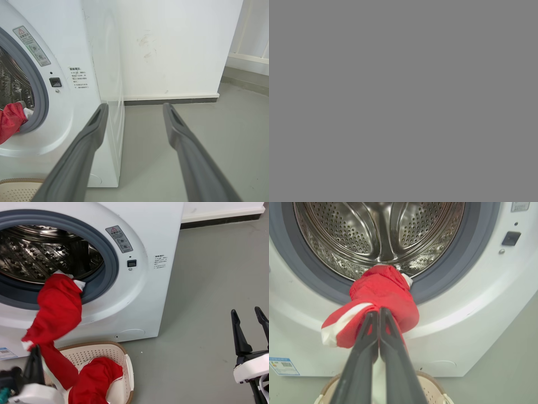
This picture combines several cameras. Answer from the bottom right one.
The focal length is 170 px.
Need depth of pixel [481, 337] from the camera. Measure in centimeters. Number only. 42.8
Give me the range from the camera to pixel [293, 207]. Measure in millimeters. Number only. 245
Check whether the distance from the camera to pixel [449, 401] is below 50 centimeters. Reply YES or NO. YES
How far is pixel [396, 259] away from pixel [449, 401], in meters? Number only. 0.530
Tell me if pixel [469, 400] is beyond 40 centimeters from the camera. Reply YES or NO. YES
